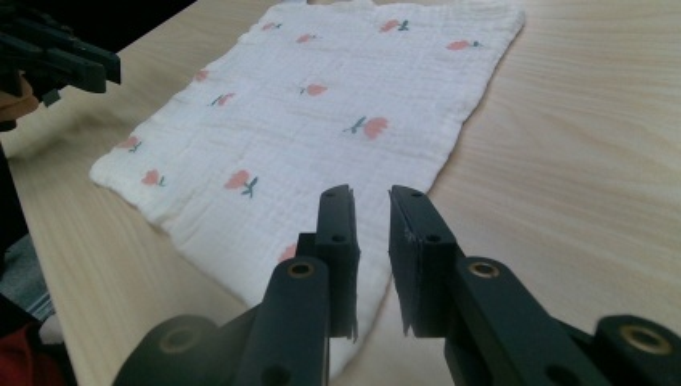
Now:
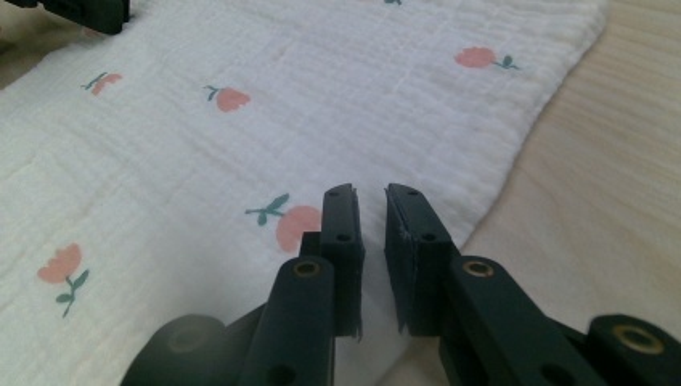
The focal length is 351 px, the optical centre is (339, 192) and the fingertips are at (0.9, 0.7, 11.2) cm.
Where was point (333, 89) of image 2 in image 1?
[378, 74]
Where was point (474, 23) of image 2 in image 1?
[454, 31]
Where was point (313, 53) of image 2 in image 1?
[361, 61]
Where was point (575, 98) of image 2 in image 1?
[514, 54]
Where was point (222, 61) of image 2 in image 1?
[303, 75]
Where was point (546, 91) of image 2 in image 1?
[498, 53]
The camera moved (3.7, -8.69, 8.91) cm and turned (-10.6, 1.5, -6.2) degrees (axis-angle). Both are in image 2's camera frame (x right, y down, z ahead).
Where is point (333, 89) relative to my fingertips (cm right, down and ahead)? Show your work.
Same point in image 1: (378, 74)
Lens distortion: small
Corrected for the turn = (378, 74) rotated by (10.6, -1.5, 6.2) degrees = (389, 2)
Parallax in y = 2 − 89 = -87 px
Pixels from centre = 2 − 192 = -190 px
Depth = (focal length × move down − pixels from centre × move ahead) ÷ parallax = (351 × (-8.69) − (-190) × 8.91) ÷ (-87) = (-3050.19 − (-1692.9)) ÷ (-87) = -1357.29 ÷ (-87) = 15.6 cm
Right of the camera = (x − centre x) × depth ÷ focal length = (333 − 339) × 15.6 ÷ 351 = -0.3 cm
Down from the camera = (y − centre y) × depth ÷ focal length = (89 − 192) × 15.6 ÷ 351 = -4.6 cm
Offset = (right, down, depth) − fingertips = (-0.3, -4.6, 15.6) − (0.9, 0.7, 11.2) = (-1.2, -5.3, 4.4) cm
Would closing now pinch that exact spot? no
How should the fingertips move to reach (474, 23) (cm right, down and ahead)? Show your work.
Same point in image 1: (454, 31)
Lens distortion: small
Corrected for the turn = (454, 31) rotated by (10.6, -1.5, 6.2) degrees = (478, -39)
Parallax in y = -39 − 23 = -62 px
Pixels from centre = -39 − 192 = -231 px
Depth = (focal length × move down − pixels from centre × move ahead) ÷ parallax = (351 × (-8.69) − (-231) × 8.91) ÷ (-62) = (-3050.19 − (-2058.21)) ÷ (-62) = -991.98 ÷ (-62) = 16.0 cm
Right of the camera = (x − centre x) × depth ÷ focal length = (474 − 339) × 16.0 ÷ 351 = 6.2 cm
Down from the camera = (y − centre y) × depth ÷ focal length = (23 − 192) × 16.0 ÷ 351 = -7.7 cm
Offset = (right, down, depth) − fingertips = (6.2, -7.7, 16.0) − (0.9, 0.7, 11.2) = (5.3, -8.4, 4.8) cm
Would closing now pinch that exact spot? no
